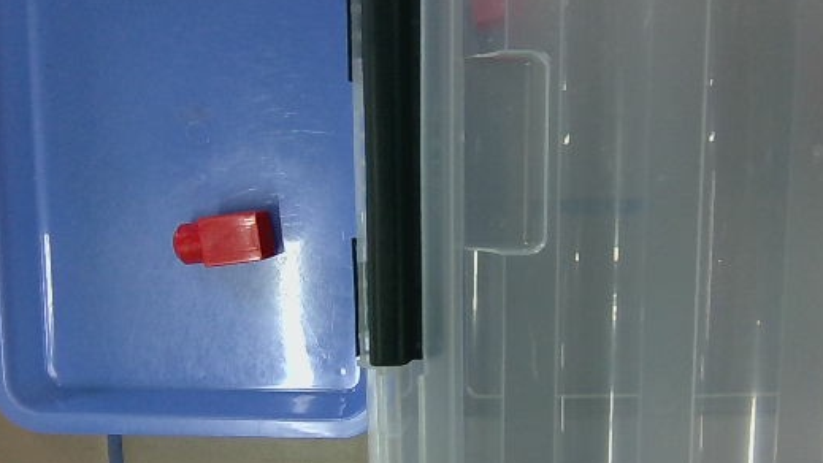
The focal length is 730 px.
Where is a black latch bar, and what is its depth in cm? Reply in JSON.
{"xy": [389, 149], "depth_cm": 30.9}
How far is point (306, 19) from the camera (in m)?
0.47
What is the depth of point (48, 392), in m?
0.49
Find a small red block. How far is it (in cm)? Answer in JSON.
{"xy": [229, 238], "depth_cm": 45.8}
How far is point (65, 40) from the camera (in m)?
0.47
